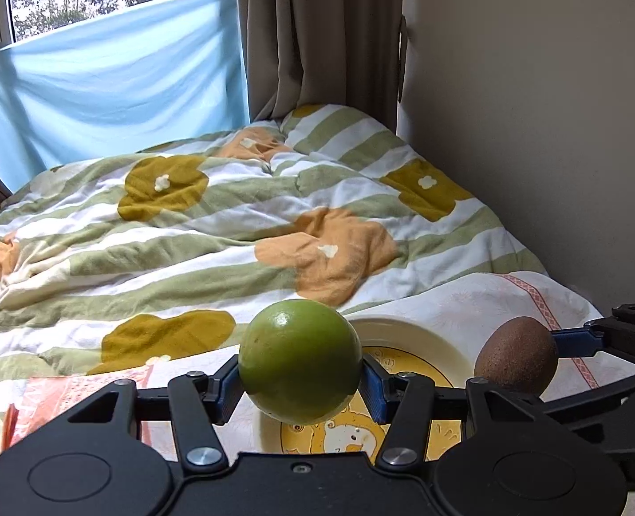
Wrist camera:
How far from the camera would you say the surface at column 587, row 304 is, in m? About 0.326m
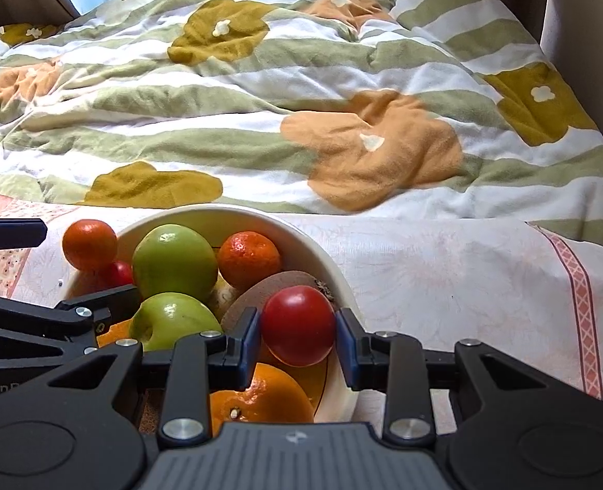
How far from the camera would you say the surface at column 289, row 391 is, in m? About 0.174m
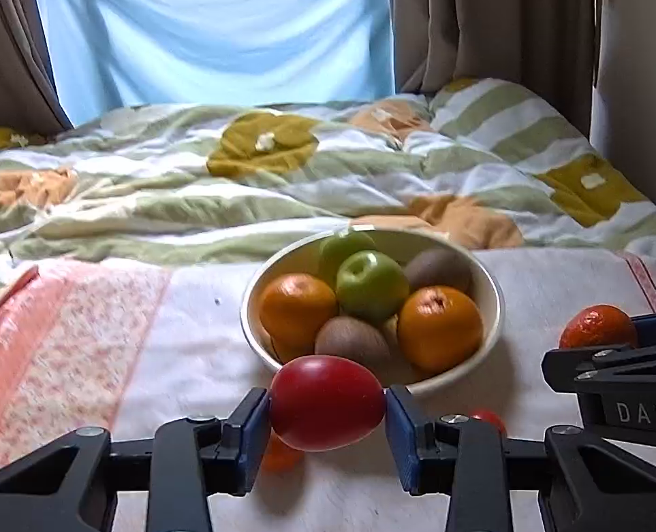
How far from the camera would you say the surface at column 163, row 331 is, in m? About 0.420m
